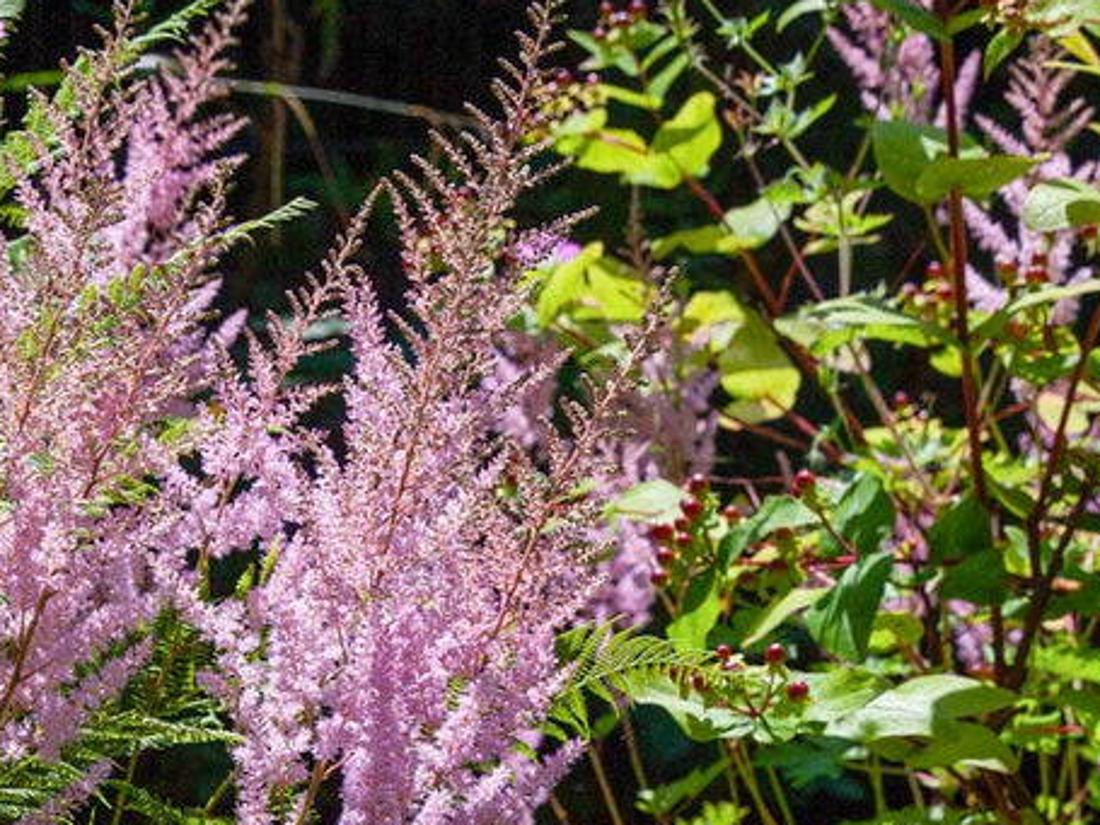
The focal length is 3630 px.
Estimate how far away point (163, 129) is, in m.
1.261
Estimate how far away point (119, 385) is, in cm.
117.8
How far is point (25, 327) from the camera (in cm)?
118.8
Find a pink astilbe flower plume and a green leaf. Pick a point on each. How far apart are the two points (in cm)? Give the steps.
Pink astilbe flower plume: pixel (392, 581), depth ≈ 114.6 cm
Green leaf: pixel (917, 710), depth ≈ 150.6 cm
Gap across the image ≈ 23.9 cm
Depth gap = 150.6 - 114.6 = 36.0 cm
Total distance = sqrt(gap across the image^2 + depth gap^2) = sqrt(23.9^2 + 36.0^2) = 43.2 cm
